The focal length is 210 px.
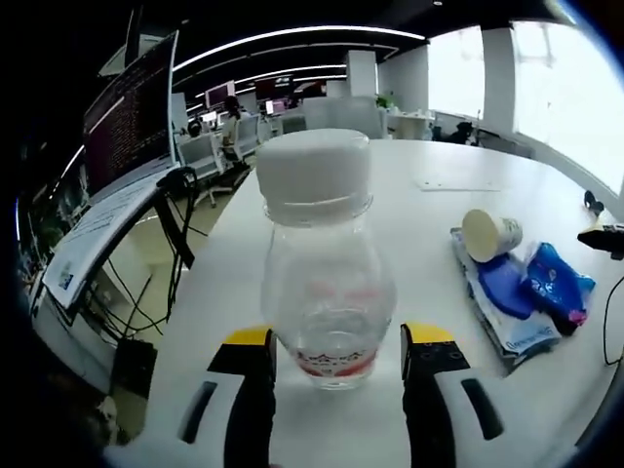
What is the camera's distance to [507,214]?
13.10 inches

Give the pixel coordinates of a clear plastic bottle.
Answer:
(327, 283)

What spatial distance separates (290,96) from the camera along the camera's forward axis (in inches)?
99.45

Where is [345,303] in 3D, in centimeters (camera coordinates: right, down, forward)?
(0.5, 2.2, 6.8)

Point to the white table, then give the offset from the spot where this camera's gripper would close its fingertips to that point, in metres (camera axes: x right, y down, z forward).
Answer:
(429,195), offset (0.211, -0.147, 0.278)

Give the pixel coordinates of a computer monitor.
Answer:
(127,107)

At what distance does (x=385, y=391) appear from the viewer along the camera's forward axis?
13.5 cm

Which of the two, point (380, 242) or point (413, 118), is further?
point (413, 118)

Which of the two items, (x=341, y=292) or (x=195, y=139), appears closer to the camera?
(x=341, y=292)

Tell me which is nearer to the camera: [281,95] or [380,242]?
[380,242]

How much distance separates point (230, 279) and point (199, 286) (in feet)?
0.17

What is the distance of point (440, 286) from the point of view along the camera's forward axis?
0.22 m

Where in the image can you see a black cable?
[605,327]

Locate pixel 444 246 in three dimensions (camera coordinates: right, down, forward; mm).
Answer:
(164, 8, 272)

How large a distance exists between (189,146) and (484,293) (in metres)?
2.48

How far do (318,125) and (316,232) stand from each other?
117.2cm

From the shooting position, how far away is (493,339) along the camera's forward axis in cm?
14.5

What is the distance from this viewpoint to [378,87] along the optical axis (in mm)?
4700

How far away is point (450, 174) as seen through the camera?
513 millimetres

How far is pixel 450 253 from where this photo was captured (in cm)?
25.8

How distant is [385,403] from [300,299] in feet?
0.45

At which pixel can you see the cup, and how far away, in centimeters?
(490, 234), 19.6 centimeters
